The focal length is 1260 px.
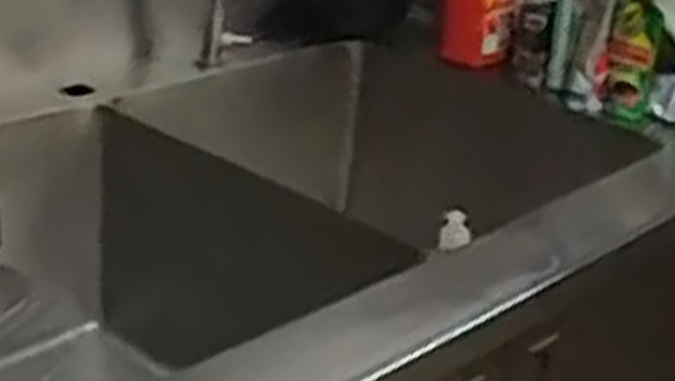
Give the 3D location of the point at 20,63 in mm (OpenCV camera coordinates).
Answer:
(-372, -149, 1495)

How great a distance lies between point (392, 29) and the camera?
1645 mm

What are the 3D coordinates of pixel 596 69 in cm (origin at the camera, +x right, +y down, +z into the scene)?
(33.4, -15.6, 159.9)

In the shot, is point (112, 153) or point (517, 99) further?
point (517, 99)

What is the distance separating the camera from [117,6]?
5.524 ft

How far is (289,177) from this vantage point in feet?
5.545

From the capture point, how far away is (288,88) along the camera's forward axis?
1.676 m

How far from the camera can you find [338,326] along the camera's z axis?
3.590 feet

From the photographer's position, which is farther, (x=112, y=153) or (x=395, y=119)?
(x=395, y=119)

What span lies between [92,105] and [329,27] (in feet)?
1.148

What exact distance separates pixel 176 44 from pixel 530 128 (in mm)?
495

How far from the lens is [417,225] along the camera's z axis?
1.776 meters

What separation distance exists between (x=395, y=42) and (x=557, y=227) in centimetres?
33.1

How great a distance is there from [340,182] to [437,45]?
232 mm

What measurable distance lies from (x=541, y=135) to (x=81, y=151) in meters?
0.599

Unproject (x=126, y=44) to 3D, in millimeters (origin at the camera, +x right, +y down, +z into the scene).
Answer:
(-285, -198, 1710)

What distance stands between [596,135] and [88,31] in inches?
26.88

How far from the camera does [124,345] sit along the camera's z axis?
1.506 metres

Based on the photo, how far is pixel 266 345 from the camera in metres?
1.100

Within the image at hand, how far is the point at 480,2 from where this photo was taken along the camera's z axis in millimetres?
1653
